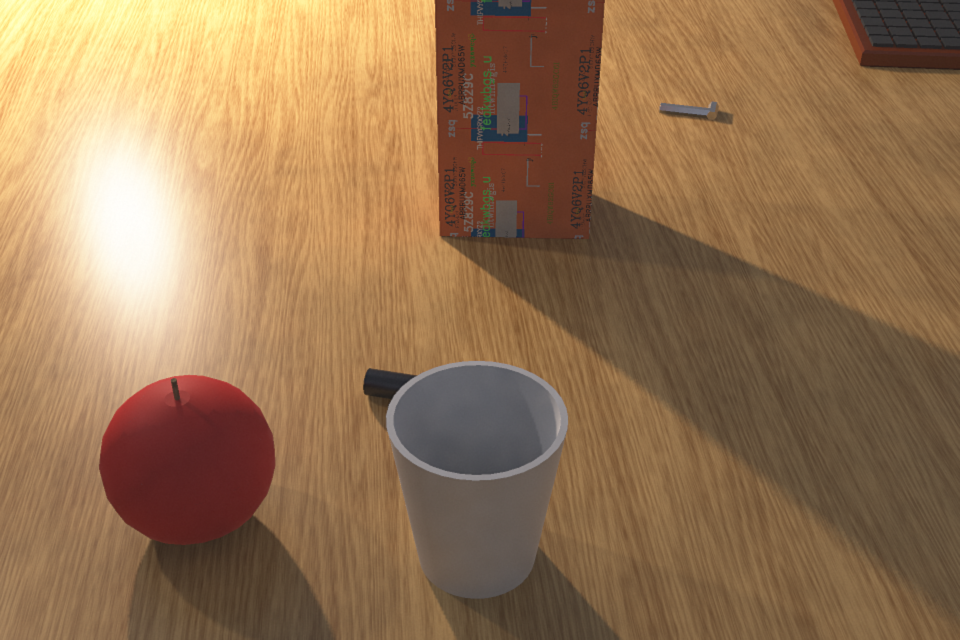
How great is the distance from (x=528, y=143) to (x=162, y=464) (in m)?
0.31

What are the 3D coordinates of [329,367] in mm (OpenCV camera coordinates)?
(-81, 26, 641)

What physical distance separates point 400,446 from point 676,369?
219 millimetres

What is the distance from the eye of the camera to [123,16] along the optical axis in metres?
1.04

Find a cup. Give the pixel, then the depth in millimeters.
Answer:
[477, 436], 530 millimeters

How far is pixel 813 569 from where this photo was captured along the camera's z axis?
0.53 metres

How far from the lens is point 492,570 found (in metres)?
0.50

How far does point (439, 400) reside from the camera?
0.52 meters

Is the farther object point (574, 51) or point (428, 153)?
point (428, 153)

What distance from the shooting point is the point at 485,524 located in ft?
1.56

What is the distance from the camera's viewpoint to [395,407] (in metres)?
0.49

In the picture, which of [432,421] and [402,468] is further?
[432,421]

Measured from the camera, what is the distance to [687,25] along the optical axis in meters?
1.03

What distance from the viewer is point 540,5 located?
2.156 ft

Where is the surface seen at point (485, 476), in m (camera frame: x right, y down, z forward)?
(0.002, 0.060, 0.457)

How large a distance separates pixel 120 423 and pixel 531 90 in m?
0.31

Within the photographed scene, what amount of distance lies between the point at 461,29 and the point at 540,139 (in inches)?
3.24

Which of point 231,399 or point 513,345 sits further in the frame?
point 513,345
